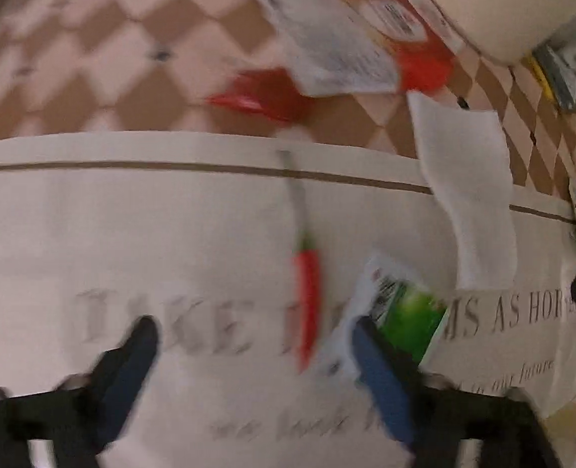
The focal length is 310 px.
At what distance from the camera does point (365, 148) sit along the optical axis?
0.178 meters

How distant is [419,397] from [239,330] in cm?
10.0

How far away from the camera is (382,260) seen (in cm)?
17.1

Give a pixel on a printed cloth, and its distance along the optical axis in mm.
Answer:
(151, 237), 146 mm

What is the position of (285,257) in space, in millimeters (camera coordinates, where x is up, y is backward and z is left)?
(-12, -159, 1)

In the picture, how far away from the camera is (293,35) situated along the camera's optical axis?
0.180m

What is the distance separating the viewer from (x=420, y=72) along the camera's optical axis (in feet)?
0.648

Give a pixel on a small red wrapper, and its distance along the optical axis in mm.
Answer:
(262, 94), 168 mm

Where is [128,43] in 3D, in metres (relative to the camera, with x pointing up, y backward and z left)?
(0.130, -0.156, 0.104)

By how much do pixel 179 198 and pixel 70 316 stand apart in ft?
0.296

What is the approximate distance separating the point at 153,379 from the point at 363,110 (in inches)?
7.93

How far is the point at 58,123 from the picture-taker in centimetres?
14.0

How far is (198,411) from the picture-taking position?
0.139 metres

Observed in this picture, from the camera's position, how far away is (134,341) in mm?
87

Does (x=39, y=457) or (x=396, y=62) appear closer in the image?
(x=39, y=457)

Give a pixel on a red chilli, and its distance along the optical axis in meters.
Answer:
[308, 293], 0.159 meters

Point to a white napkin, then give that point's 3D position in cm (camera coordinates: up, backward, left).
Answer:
[468, 192], at (3.0, -19.3, -13.2)

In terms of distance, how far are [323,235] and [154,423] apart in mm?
140

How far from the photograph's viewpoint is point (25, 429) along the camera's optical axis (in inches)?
1.77
